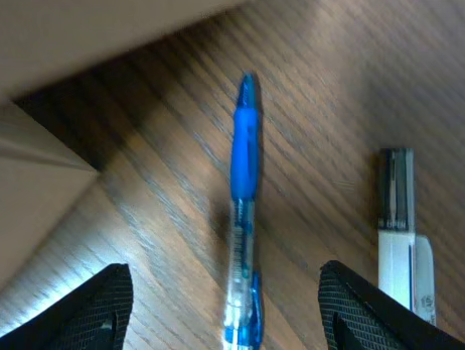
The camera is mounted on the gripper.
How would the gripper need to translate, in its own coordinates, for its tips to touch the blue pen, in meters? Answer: right by 0.009, down by 0.047, forward by 0.029
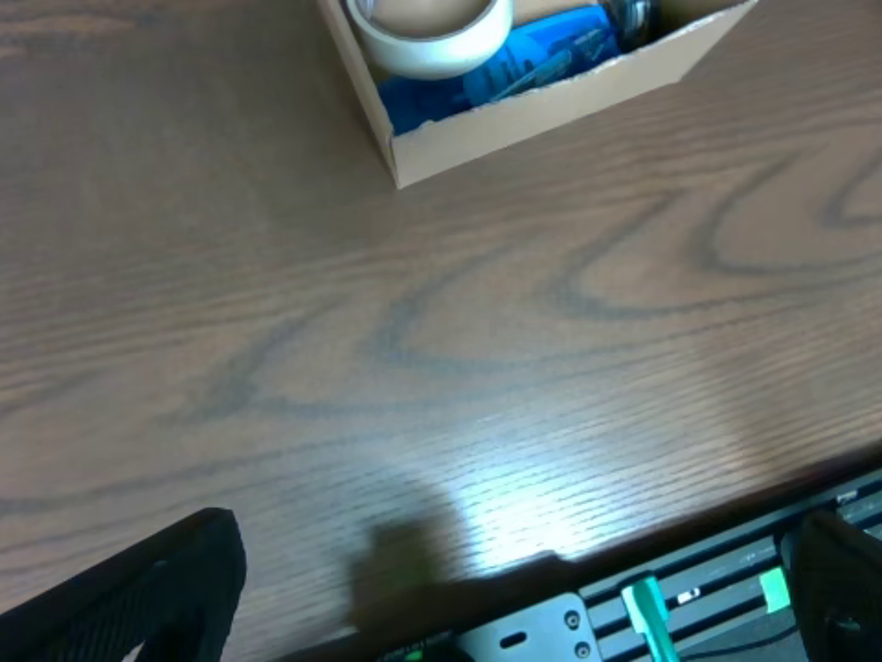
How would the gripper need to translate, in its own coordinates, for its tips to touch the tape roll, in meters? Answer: left by 0.040, up by 0.065, forward by 0.276
